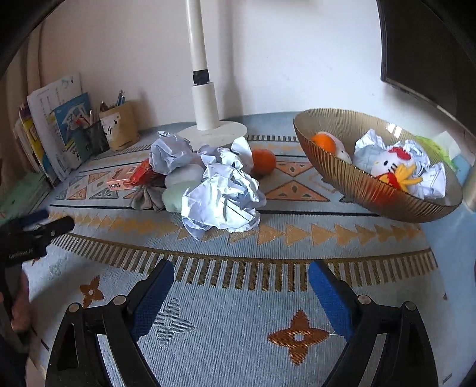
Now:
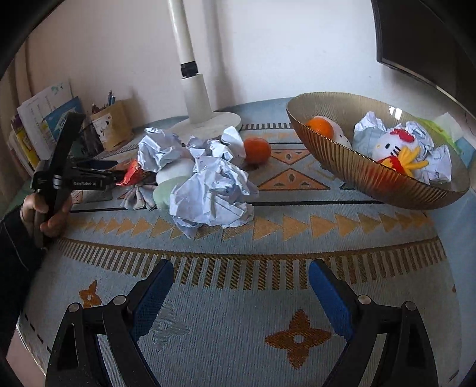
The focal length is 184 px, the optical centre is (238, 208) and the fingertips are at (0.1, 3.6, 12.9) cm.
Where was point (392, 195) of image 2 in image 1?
[387, 208]
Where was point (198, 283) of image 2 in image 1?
[204, 282]
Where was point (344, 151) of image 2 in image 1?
[345, 166]
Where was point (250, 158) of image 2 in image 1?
[256, 168]
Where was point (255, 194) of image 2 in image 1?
[263, 202]
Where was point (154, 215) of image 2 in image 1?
[161, 216]
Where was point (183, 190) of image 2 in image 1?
[195, 193]
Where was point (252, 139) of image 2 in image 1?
[258, 150]
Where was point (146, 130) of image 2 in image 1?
[158, 133]
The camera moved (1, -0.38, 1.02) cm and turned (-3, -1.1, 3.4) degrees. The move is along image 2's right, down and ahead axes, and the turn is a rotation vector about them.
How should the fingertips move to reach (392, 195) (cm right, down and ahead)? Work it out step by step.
Match in image 1: (387, 208)
Lens distortion: too large to triangulate
Depth by eye: about 11.2 cm
Right of the camera: about 12.7 cm
Down from the camera: about -1.1 cm
From the fingertips = (right, down, depth) - fingertips = (12.7, -1.1, 11.2) - (0.1, 3.6, 12.9) = (12.6, -4.7, -1.7) cm
Between the fingers? no
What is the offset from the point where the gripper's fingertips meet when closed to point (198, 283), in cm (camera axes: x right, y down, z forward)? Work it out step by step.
Match in image 1: (204, 282)
Lens distortion: too large to triangulate
Depth by eye: about 13.4 cm
Right of the camera: about -3.2 cm
Down from the camera: about 5.8 cm
From the fingertips = (right, down, depth) - fingertips = (-3.2, 5.8, 13.4) - (0.1, 3.6, 12.9) = (-3.3, 2.2, 0.5) cm
Between the fingers? no
